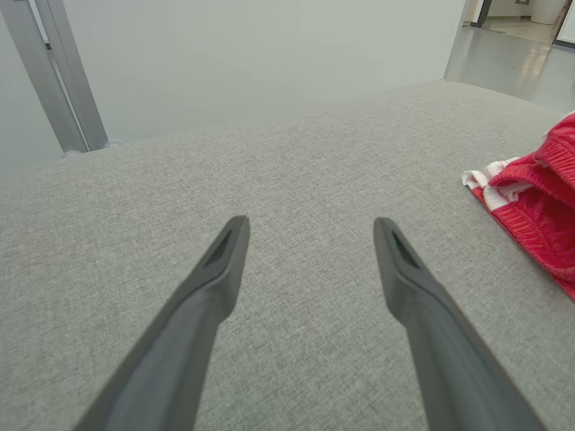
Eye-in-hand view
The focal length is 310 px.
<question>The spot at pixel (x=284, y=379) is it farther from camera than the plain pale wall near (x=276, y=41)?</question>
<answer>no</answer>
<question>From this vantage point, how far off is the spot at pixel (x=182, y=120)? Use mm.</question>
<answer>The camera is 611 millimetres from the spot at pixel (x=182, y=120).</answer>
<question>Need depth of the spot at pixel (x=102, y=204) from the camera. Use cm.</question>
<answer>About 21.3 centimetres from the camera.</answer>
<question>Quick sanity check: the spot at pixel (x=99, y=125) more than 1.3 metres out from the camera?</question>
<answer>no</answer>
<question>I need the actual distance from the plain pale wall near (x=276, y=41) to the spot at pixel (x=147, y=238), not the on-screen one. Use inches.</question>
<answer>Around 22.5 inches.</answer>
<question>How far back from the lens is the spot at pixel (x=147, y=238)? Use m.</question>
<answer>Depth: 0.186 metres.</answer>
